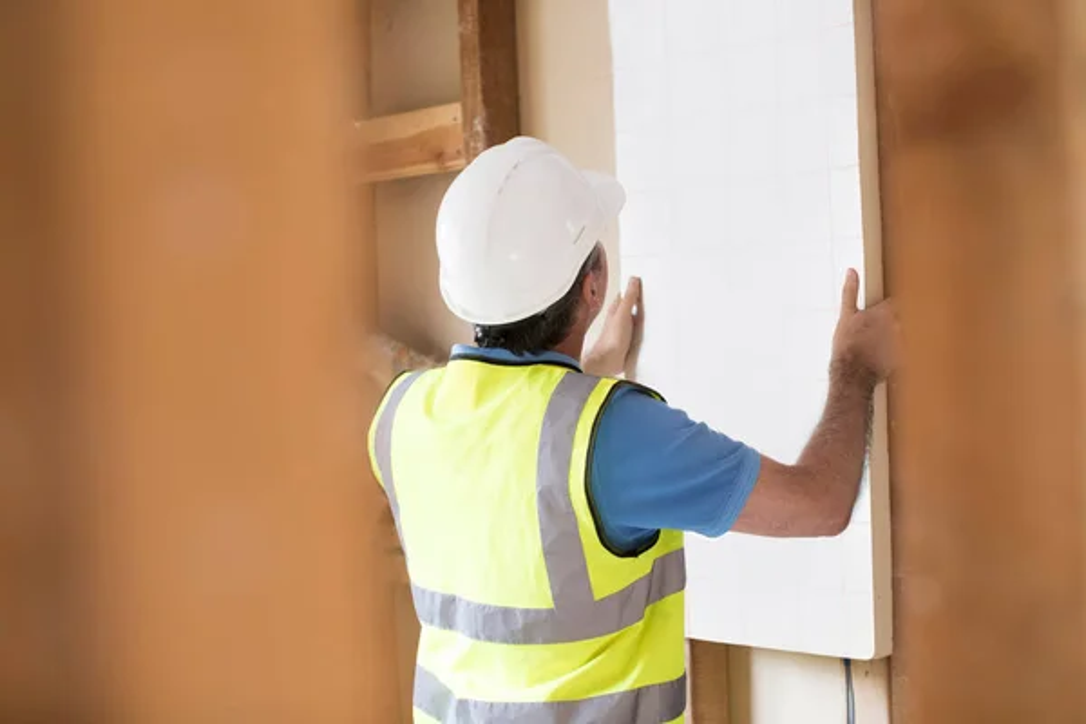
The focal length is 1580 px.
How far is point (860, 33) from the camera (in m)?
2.299
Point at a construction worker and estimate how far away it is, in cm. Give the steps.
Position in the image: (576, 464)
Edges: (560, 154), (576, 719)
Size in the image = √((576 - 560)² + (719 - 154)²) = 565 px
Actual size ≈ 74.7 cm
Depth = focal length · actual size / size in the image = 1580 · 74.7 / 565 = 208.9 cm
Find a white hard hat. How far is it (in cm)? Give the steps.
Position in the image: (520, 230)
Edges: (449, 308), (574, 167)
Size in the image = √((574 - 449)² + (308 - 167)²) = 188 px
Actual size ≈ 25.5 cm
Depth = focal length · actual size / size in the image = 1580 · 25.5 / 188 = 214.3 cm
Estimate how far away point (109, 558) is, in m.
1.056
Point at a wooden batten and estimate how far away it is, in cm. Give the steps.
Position in the image: (411, 143)
Edges: (361, 156), (462, 131)
Size in the image = √((462 - 361)² + (156 - 131)²) = 104 px
Actual size ≈ 19.7 cm
Depth = focal length · actual size / size in the image = 1580 · 19.7 / 104 = 299.3 cm
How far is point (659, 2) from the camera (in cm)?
255.9
